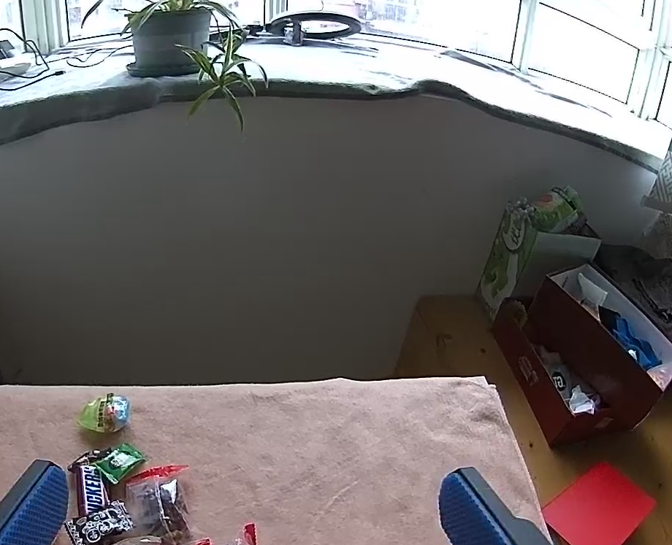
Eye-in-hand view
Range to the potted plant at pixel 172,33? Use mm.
614

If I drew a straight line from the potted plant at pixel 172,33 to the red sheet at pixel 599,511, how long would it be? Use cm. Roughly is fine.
102

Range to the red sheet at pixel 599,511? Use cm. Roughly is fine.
57

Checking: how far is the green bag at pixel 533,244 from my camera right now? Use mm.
801

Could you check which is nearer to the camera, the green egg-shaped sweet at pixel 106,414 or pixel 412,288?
green egg-shaped sweet at pixel 106,414

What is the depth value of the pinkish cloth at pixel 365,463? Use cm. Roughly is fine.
36

